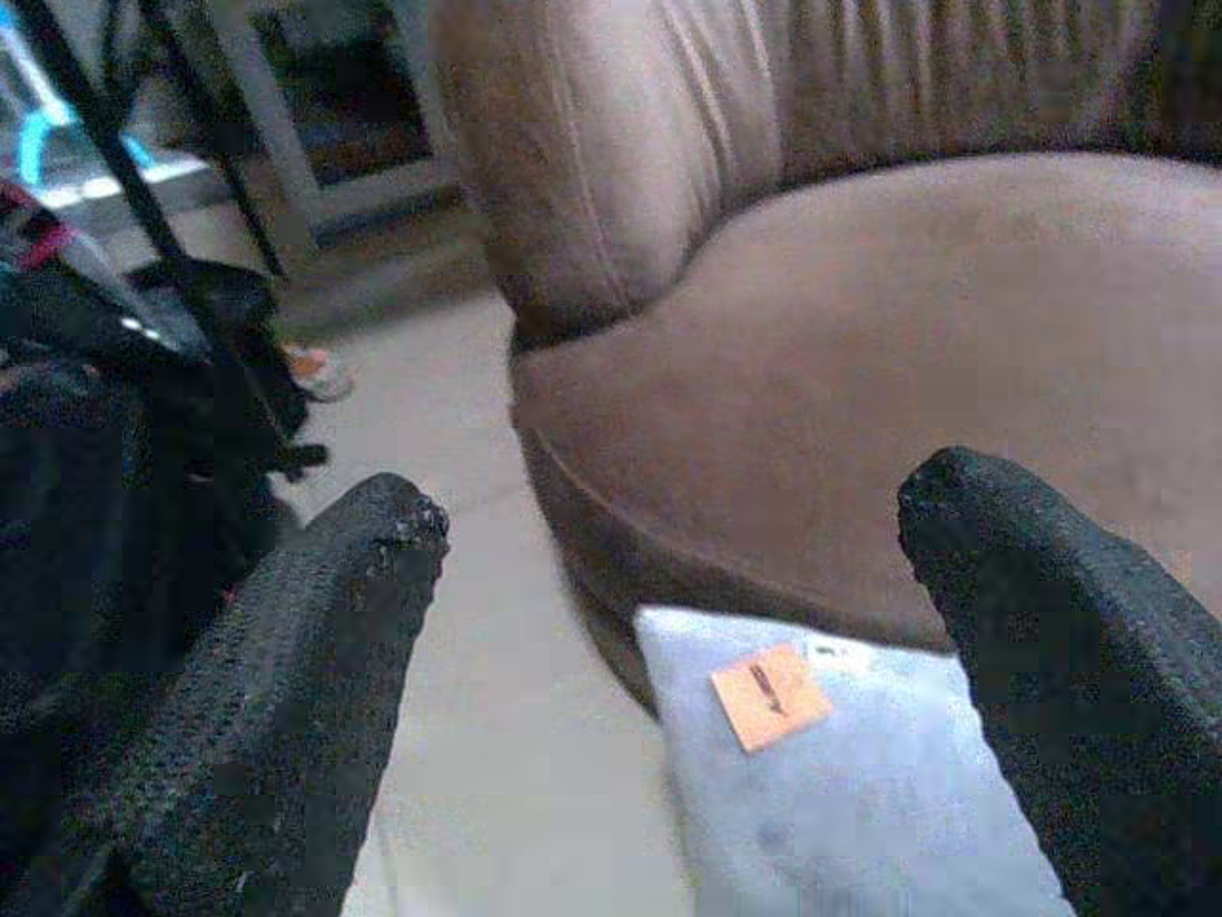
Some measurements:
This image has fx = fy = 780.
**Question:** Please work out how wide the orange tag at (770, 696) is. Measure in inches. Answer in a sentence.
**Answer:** The real width of the orange tag at (770, 696) is roughly 2 in.

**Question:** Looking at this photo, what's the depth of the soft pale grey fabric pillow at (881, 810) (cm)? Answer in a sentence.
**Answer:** The distance from the camera to the soft pale grey fabric pillow at (881, 810) is 38 cm.

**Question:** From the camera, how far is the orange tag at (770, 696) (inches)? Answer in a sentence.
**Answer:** The camera sees the orange tag at (770, 696) at a depth of 16 in.

